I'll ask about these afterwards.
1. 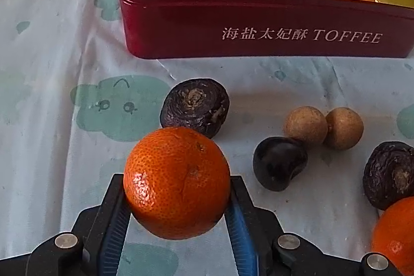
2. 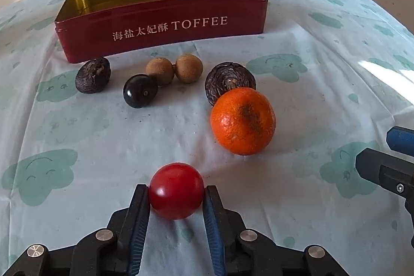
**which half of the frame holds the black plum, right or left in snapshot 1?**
right

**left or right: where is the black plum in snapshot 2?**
left

